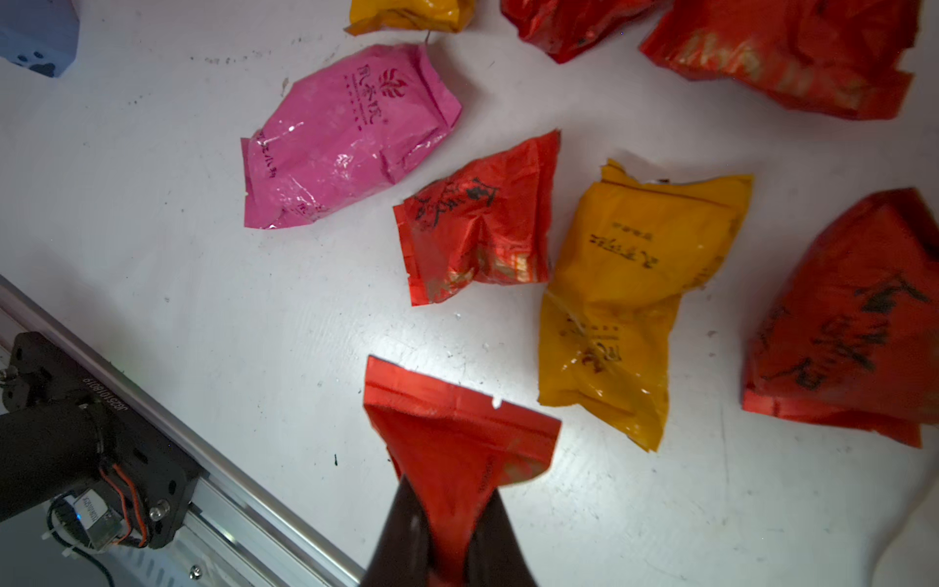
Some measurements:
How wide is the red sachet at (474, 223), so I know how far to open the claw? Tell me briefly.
I'd say 5.2 centimetres.
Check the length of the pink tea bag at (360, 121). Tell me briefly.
It measures roughly 11.9 centimetres.
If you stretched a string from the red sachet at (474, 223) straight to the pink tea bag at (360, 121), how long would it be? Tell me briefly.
Roughly 7.9 centimetres in a straight line.
